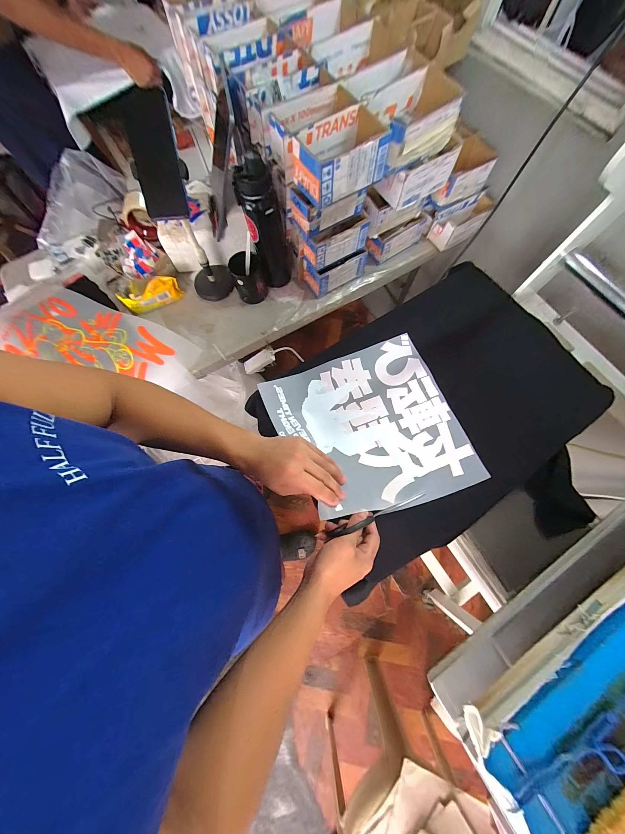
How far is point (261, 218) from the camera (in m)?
0.580
